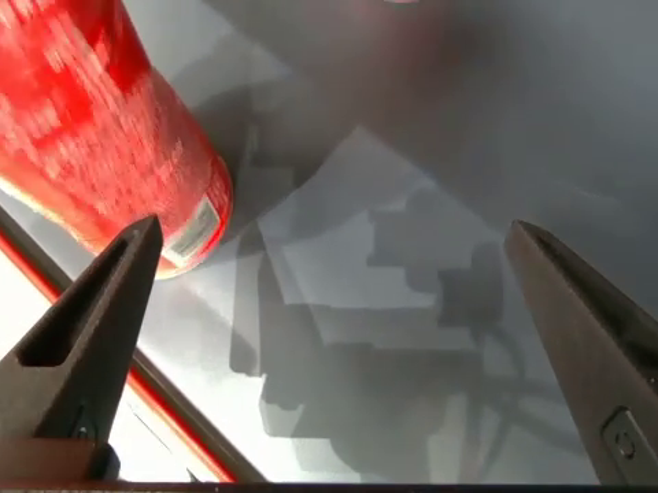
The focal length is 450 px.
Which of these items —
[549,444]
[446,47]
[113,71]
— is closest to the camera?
[113,71]

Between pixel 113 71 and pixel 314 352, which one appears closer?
pixel 113 71

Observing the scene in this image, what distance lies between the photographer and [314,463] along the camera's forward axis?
186mm

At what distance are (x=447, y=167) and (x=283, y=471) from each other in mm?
157

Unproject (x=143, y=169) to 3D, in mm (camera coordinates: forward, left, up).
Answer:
(129, 54, 23)

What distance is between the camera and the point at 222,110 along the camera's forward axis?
223 mm

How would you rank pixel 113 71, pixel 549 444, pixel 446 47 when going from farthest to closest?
pixel 446 47 → pixel 549 444 → pixel 113 71

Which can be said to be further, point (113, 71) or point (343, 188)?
point (343, 188)

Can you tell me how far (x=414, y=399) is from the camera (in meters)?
0.195

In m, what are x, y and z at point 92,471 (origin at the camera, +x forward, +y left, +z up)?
(0.059, 0.032, -0.031)

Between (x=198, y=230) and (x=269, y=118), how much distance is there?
0.258 feet

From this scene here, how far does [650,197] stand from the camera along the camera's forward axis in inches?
8.72

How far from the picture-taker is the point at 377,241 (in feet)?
0.693

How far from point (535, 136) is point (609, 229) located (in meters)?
0.056

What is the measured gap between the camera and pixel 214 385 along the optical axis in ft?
0.628

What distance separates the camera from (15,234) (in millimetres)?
205

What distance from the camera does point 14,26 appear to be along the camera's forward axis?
7.9 cm

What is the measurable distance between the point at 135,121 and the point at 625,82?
0.786 feet

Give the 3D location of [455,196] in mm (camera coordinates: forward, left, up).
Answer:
(218, -60, 24)

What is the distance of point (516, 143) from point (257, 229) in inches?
5.28

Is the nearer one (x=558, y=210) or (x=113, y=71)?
(x=113, y=71)

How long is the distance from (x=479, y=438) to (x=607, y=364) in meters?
0.123

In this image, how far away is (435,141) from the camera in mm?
225
